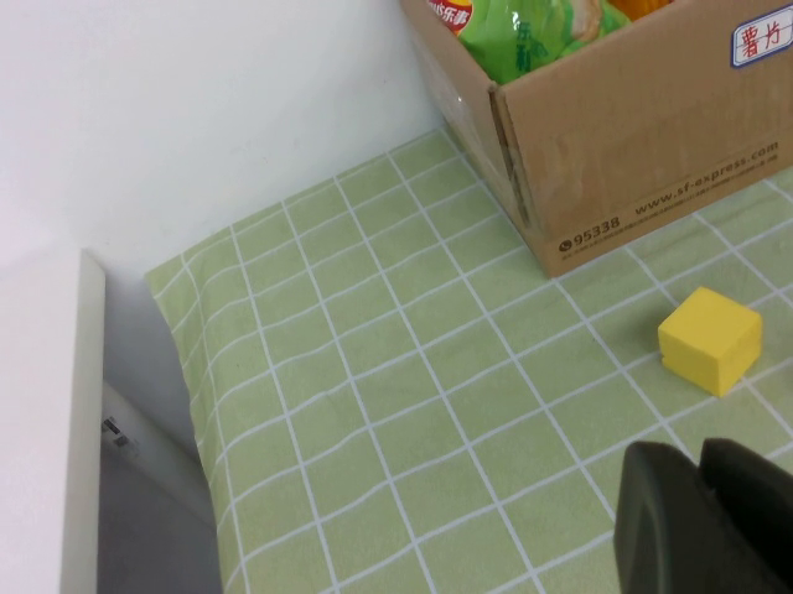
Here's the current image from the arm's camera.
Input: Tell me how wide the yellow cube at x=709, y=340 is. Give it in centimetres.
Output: 5.1
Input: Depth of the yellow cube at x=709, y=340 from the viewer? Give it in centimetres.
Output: 38.3
